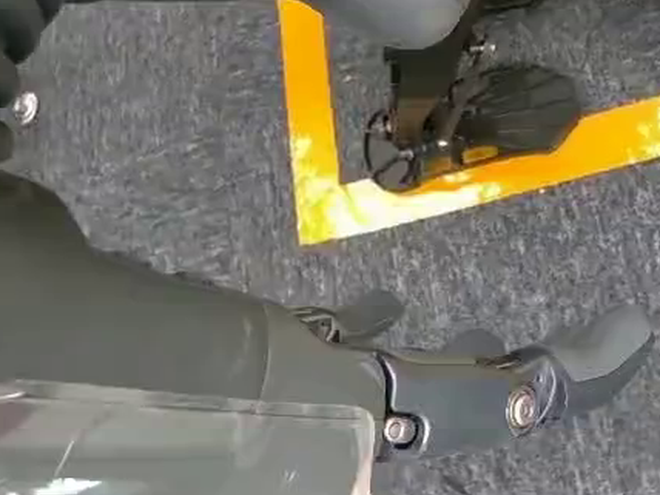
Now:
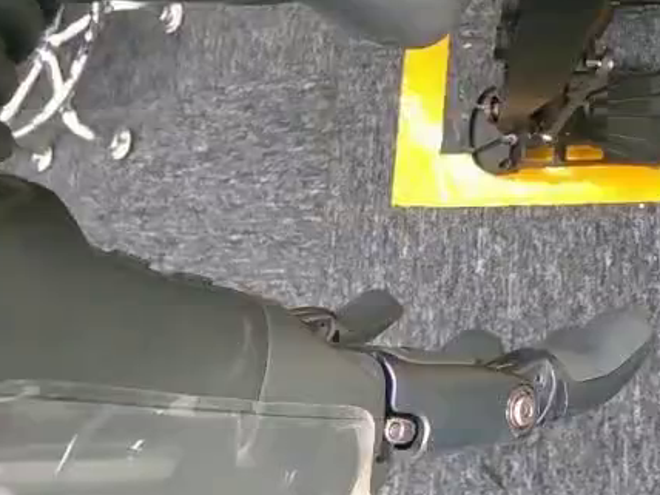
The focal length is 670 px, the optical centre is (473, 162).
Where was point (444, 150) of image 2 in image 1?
[344, 180]
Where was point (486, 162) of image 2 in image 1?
[388, 182]
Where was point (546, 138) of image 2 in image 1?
[442, 143]
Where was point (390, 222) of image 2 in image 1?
[302, 263]
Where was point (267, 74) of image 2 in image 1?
[144, 145]
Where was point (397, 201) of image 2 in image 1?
[305, 240]
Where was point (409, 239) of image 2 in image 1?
[325, 275]
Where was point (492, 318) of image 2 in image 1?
[422, 330]
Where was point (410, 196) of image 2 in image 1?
[318, 232]
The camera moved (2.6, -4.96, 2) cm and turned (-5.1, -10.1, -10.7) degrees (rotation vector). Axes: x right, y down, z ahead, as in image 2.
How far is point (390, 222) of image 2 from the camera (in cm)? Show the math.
Match in image 1: (302, 263)
Lens distortion: small
With the camera's turn undone = (302, 263) rotated by (5.1, 10.1, 10.7) degrees = (414, 179)
Parallax in y = 179 - 222 = -43 px
Pixels from centre = 179 - 162 = 17 px
Depth = (focal length × move down - pixels from centre × move ahead) / parallax = (670 × (-4.96) - 17 × 2) / (-43) = (-3323.2 - 34) / (-43) = -3357.2 / (-43) = 78.1 cm
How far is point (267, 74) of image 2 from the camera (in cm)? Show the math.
Match in image 1: (144, 145)
Lens distortion: small
With the camera's turn undone = (144, 145) rotated by (5.1, 10.1, 10.7) degrees = (291, 41)
Parallax in y = 41 - 74 = -33 px
Pixels from centre = 41 - 162 = -121 px
Depth = (focal length × move down - pixels from centre × move ahead) / parallax = (670 × (-4.96) - (-121) × 2) / (-33) = (-3323.2 - (-242)) / (-33) = -3081.2 / (-33) = 93.4 cm
